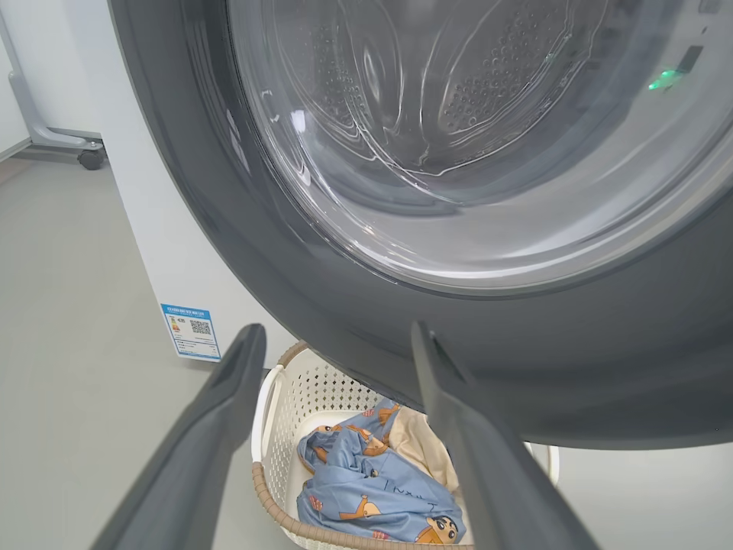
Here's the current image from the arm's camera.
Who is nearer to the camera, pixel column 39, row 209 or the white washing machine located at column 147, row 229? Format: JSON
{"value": "white washing machine located at column 147, row 229"}

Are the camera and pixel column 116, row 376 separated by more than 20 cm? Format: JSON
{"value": true}

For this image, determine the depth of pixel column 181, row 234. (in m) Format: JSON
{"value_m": 0.363}

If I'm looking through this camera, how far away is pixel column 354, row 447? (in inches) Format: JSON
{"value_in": 14.8}

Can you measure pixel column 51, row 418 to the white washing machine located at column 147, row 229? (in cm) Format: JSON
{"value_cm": 29.3}

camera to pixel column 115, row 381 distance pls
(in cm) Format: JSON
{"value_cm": 47.7}

